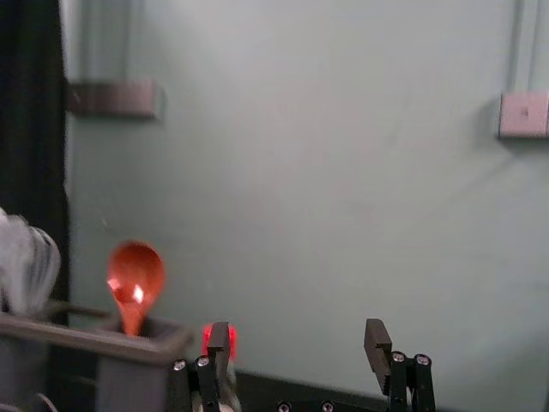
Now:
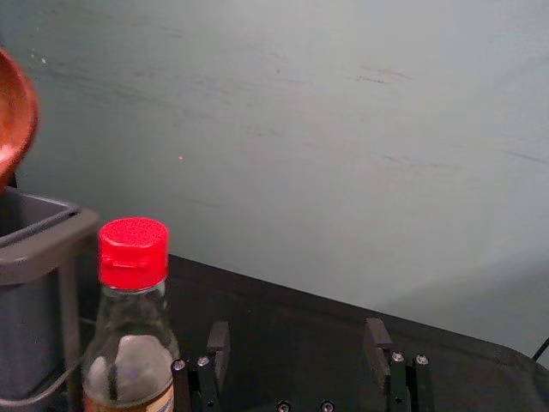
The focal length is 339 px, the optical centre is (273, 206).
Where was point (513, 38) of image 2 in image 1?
[446, 177]
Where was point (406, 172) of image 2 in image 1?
[393, 280]
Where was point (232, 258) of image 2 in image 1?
[257, 373]
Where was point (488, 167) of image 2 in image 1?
[458, 270]
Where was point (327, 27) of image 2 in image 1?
[314, 181]
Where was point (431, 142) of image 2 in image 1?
[407, 255]
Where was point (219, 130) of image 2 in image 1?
[240, 261]
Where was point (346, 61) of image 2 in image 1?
[331, 202]
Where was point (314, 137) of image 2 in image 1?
[315, 260]
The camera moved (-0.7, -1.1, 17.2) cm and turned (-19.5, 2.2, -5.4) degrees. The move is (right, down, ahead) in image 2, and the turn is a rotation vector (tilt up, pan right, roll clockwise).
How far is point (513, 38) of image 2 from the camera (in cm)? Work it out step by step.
Same point in image 1: (446, 177)
Lens distortion: small
Without the rotation = (446, 177) rotated by (19.5, -2.2, 5.4) degrees = (451, 72)
Shift in x = 451 - 513 = -62 px
Pixels from centre = 451 - 273 = 178 px
Depth = (focal length * move right - pixels from centre * move ahead) / shift = (339 * (-0.7) - 178 * 17.2) / (-62) = (-237.3 - 3061.6) / (-62) = -3298.9 / (-62) = 53.2 cm
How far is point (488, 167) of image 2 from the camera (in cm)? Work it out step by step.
Same point in image 1: (458, 270)
Lens distortion: small
Without the rotation = (458, 270) rotated by (19.5, -2.2, 5.4) degrees = (438, 170)
Shift in x = 438 - 488 = -50 px
Pixels from centre = 438 - 273 = 165 px
Depth = (focal length * move right - pixels from centre * move ahead) / shift = (339 * (-0.7) - 165 * 17.2) / (-50) = (-237.3 - 2838) / (-50) = -3075.3 / (-50) = 61.5 cm
